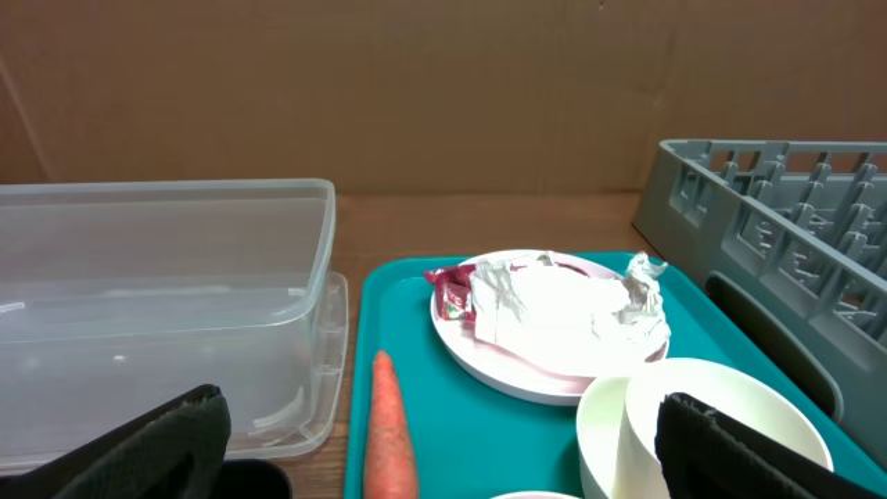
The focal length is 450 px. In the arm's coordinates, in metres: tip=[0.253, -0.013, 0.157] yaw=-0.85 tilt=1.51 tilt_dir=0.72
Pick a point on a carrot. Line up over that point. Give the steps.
Carrot: at (391, 437)
Where the gripper would land: below the image
Error right in the image ≈ -0.023 m
Error up in the image ≈ 0.101 m
Image right, in the arm's axes = (cos(yaw), sin(yaw)) = (cos(-0.85), sin(-0.85)) = (0.660, -0.751)
Image up, in the arm's axes = (-sin(yaw), cos(yaw)) = (0.751, 0.660)
Move = error right × image right + error up × image up = -0.023 × (0.660, -0.751) + 0.101 × (0.751, 0.660) = (0.061, 0.084) m
Target = tip + move = (0.253, -0.013) + (0.061, 0.084) = (0.314, 0.071) m
Distance to move = √(0.061² + 0.084²) = 0.104 m
Lined up already (within 0.02 m)? 0.104 ≥ 0.02, so no
